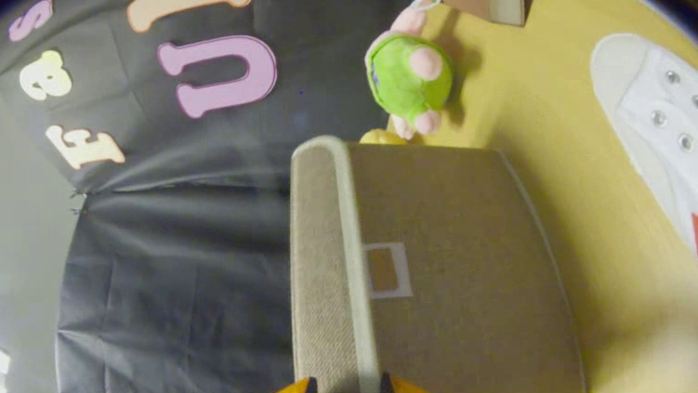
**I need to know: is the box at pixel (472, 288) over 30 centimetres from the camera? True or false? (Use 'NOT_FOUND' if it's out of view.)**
False

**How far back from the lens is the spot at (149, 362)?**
66.6 centimetres

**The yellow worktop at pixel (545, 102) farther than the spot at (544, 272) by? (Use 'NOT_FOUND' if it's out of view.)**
2.9 centimetres

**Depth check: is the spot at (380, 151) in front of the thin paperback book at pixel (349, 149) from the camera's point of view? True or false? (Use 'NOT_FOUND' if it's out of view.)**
NOT_FOUND

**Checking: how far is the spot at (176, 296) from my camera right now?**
81.9 centimetres

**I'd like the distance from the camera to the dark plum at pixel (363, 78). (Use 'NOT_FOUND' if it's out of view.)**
NOT_FOUND

